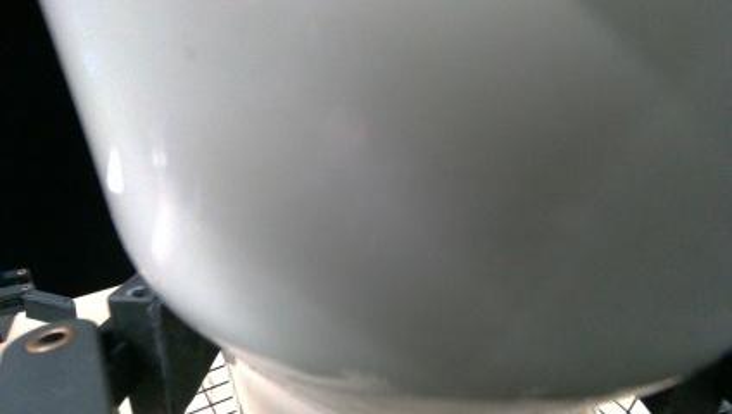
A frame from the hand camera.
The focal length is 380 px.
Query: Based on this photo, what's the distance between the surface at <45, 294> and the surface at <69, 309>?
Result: about 0.9 inches
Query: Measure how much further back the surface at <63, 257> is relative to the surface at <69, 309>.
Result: about 3.9 inches
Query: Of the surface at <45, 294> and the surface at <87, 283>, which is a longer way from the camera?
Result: the surface at <87, 283>
